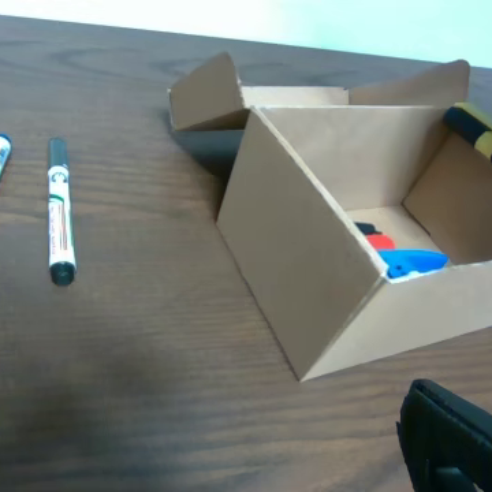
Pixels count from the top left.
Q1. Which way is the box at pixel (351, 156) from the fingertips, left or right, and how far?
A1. Right: 119 mm.

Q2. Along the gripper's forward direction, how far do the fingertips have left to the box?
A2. Roughly 256 mm.

